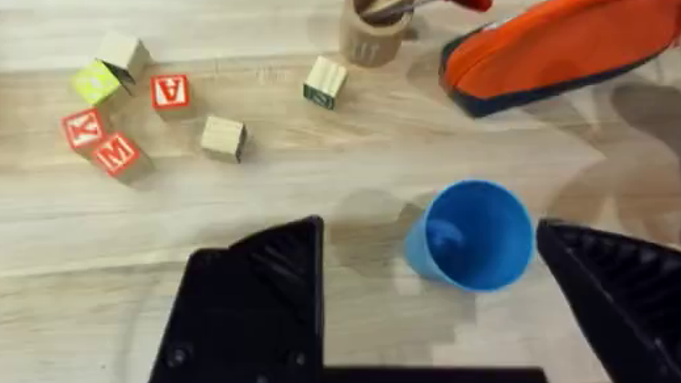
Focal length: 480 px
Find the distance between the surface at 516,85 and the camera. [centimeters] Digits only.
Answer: 42.4
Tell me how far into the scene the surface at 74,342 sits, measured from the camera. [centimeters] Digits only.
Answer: 37.6
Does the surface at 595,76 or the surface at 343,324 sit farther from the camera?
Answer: surface at 595,76
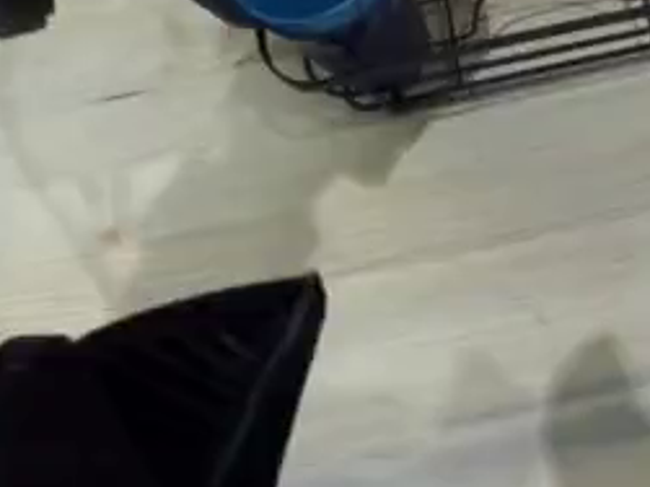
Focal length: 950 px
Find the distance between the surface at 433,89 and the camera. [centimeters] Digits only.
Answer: 53.6
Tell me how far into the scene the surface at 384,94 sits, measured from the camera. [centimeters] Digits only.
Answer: 53.9
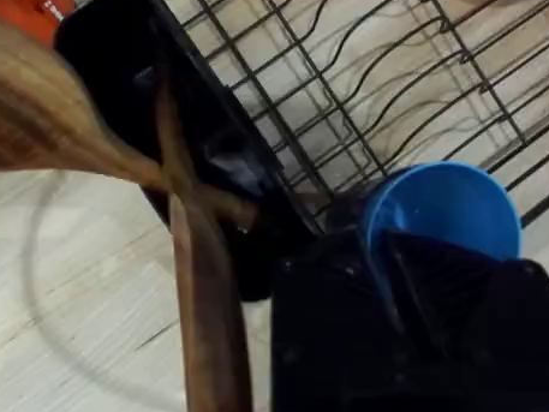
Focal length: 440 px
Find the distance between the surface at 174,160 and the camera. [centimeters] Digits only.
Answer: 18.9
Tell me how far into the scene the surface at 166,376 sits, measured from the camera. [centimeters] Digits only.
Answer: 31.8
